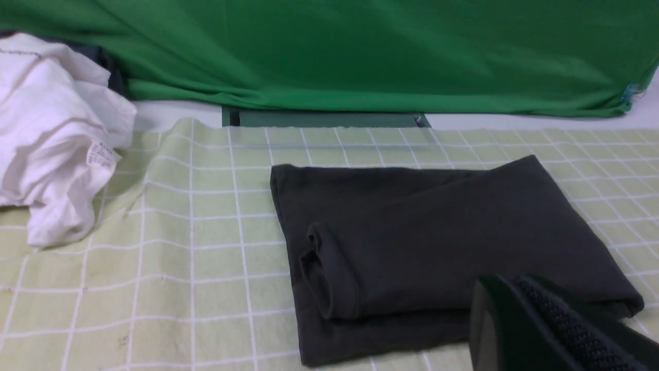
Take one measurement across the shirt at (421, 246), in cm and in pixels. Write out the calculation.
True span ≈ 32.4 cm
Edge pixels: (289, 267), (584, 221)
Apparent span = √((584 − 289)² + (267 − 221)²) = 299 px
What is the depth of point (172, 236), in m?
0.448
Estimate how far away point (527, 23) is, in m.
0.671
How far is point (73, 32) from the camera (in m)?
0.568
